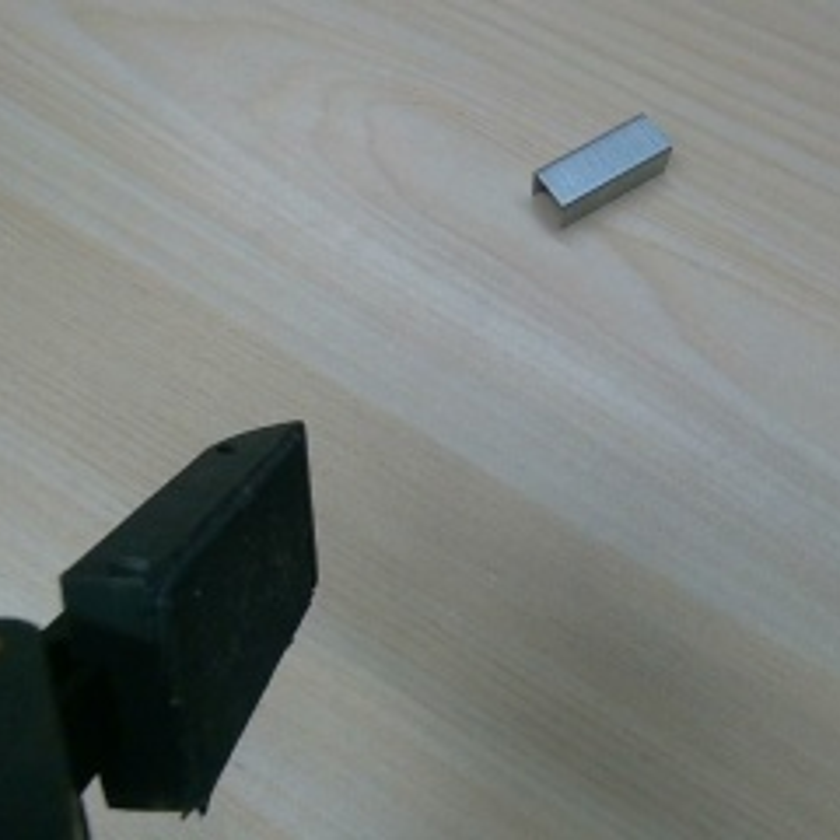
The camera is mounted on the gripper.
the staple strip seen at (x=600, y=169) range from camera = 18.5 centimetres
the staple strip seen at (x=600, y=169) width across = 1.4 centimetres
